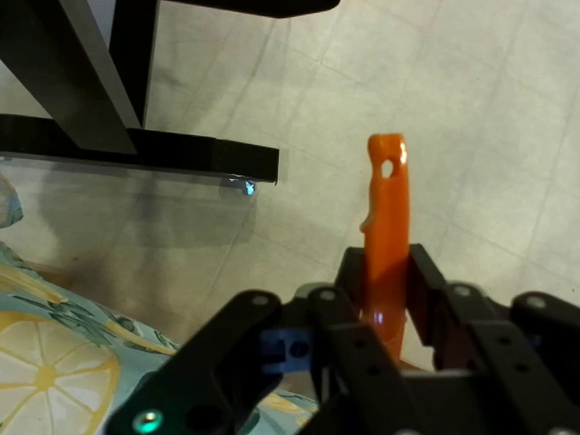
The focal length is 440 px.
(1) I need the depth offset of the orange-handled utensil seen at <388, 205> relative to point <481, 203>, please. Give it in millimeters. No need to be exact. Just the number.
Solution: -959
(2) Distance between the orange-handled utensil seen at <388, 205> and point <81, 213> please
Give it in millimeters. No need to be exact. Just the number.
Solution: 928
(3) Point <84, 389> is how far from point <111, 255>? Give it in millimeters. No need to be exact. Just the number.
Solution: 790
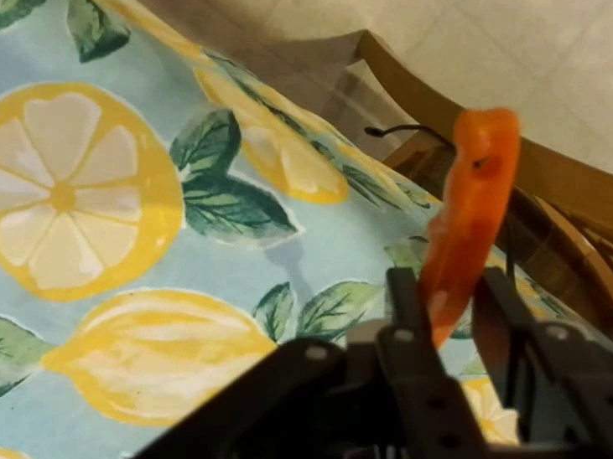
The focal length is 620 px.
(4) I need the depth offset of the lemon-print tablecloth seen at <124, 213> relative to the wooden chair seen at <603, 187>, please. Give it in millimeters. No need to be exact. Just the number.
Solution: -186
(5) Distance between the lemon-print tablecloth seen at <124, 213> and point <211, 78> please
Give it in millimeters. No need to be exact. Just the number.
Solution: 61
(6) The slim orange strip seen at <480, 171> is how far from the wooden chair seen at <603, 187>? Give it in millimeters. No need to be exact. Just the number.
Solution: 321
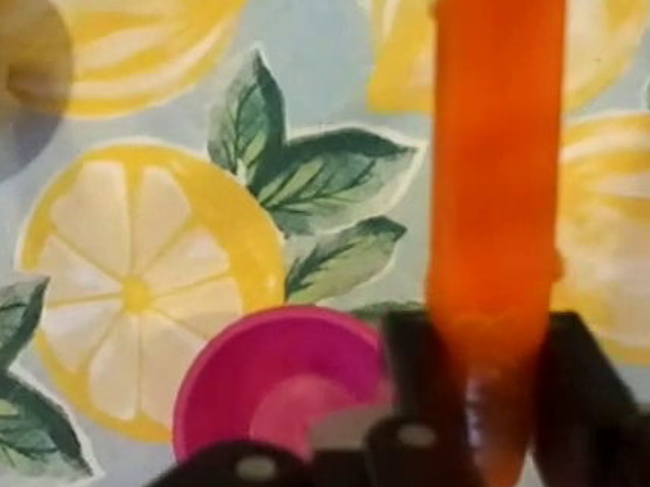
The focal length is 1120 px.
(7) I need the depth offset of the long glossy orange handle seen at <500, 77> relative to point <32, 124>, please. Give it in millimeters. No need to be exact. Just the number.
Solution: -165
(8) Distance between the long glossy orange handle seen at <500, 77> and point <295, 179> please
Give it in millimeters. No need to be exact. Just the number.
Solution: 160
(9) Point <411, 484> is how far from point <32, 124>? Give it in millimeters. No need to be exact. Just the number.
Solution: 224
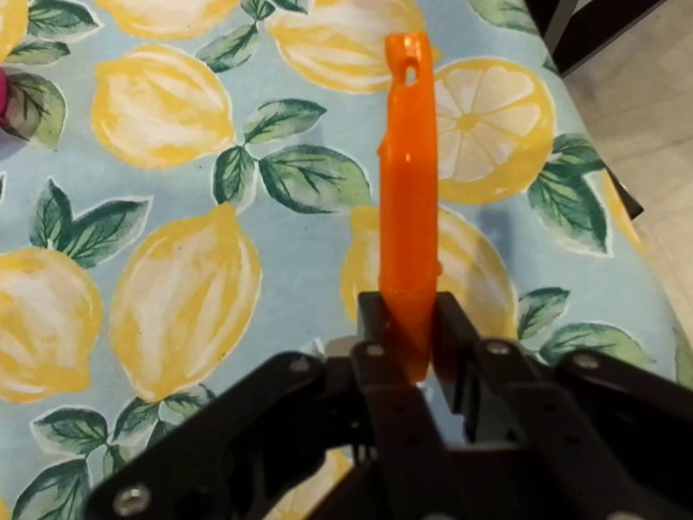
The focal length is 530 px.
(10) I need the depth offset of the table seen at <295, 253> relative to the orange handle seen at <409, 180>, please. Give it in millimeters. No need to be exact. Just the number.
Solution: 99
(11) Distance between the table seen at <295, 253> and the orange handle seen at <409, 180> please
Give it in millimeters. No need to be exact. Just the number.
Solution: 109
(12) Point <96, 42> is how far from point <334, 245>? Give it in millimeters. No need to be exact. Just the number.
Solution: 181
